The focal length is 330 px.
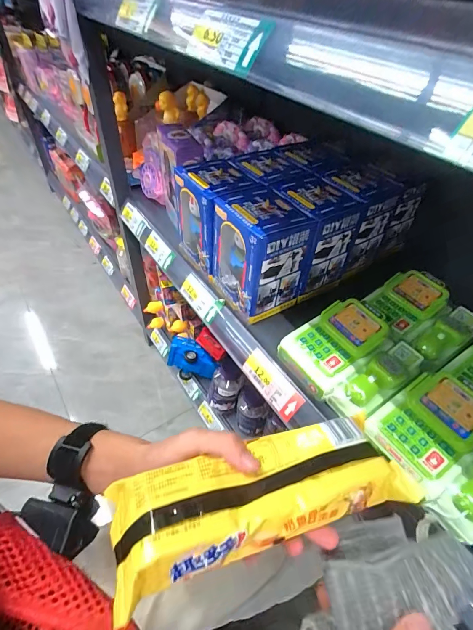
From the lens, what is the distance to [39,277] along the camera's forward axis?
132.9cm

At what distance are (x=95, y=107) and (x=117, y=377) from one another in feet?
2.311

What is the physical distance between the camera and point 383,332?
38.7 centimetres

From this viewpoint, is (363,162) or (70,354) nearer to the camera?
(363,162)

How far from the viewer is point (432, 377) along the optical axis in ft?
1.154

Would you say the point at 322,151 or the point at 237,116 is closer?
the point at 322,151

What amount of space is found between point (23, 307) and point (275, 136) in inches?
41.12

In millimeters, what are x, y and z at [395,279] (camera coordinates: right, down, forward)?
(224, -50, 470)

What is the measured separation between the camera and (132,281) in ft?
3.416

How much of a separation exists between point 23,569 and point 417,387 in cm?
41.3

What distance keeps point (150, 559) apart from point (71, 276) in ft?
4.198

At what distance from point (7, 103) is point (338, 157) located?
1.736 meters

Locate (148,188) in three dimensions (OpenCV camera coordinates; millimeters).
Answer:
(-178, -257, 672)

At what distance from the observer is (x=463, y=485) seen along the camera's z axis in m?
0.297

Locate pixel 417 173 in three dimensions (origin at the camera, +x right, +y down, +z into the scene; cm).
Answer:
(25.1, -19.6, 46.1)

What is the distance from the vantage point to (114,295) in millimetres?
1185

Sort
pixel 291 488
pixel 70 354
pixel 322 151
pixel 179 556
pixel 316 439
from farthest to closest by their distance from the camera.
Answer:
pixel 70 354, pixel 322 151, pixel 316 439, pixel 291 488, pixel 179 556

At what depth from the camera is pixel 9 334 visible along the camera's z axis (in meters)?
1.120

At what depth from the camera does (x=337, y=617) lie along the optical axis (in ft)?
0.739

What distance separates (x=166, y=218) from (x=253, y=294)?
1.062ft

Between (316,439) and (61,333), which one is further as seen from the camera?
(61,333)

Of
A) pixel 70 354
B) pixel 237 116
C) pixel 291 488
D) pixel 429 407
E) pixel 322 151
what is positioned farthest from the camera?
pixel 70 354

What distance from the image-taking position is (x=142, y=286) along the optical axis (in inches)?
38.41
